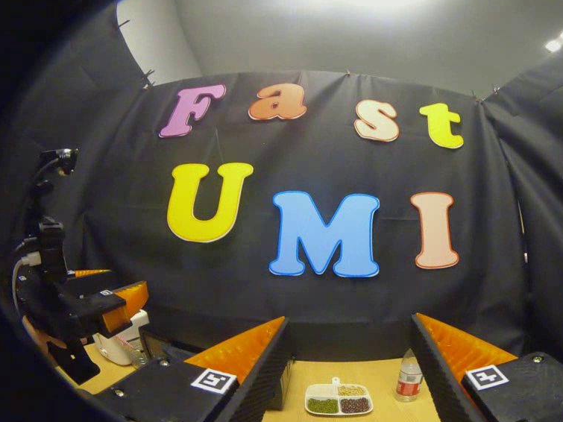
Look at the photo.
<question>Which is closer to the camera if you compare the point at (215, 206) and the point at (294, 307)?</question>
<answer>The point at (294, 307)</answer>
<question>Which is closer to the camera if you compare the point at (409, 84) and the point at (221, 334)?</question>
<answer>The point at (221, 334)</answer>
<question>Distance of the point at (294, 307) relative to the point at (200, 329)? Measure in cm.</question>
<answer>About 34.6 centimetres</answer>
